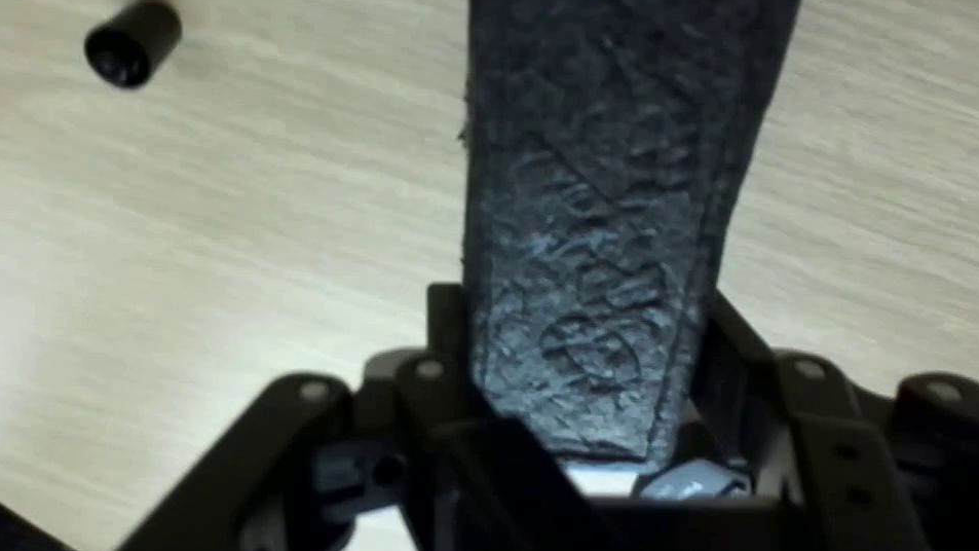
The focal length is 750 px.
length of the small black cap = 27 millimetres
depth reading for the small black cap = 190 millimetres
